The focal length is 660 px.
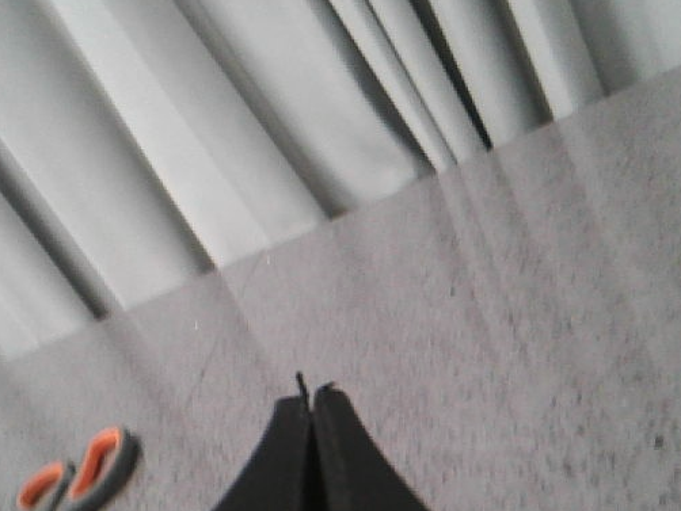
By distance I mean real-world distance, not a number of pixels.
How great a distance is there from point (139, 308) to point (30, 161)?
184mm

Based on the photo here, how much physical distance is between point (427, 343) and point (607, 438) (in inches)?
4.92

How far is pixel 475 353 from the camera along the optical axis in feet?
1.05

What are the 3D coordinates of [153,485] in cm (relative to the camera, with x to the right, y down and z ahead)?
(-10.0, 12.3, 35.2)

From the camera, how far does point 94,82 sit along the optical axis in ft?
2.22

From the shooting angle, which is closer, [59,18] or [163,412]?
[163,412]

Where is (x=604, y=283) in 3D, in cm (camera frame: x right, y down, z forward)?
(12.6, 1.4, 32.5)

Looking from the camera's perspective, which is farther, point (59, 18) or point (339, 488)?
point (59, 18)

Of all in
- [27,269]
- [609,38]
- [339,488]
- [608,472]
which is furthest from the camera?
[27,269]

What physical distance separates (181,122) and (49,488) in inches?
14.17

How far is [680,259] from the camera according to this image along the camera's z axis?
1.029ft

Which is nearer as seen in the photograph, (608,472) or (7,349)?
(608,472)

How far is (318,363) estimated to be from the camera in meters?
0.39

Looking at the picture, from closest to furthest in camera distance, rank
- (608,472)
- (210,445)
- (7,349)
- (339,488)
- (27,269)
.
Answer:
(339,488), (608,472), (210,445), (27,269), (7,349)

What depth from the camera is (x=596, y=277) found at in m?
0.33

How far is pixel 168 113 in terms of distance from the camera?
2.095ft

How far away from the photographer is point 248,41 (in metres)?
0.63

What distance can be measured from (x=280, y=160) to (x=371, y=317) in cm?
29.6

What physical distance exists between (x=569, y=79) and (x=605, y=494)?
47.4 centimetres

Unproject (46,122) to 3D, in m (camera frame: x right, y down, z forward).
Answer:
(-0.294, -0.133, 0.661)

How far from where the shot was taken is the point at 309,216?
678 millimetres

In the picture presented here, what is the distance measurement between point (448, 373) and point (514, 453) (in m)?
0.07

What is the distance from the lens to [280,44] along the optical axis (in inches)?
24.68
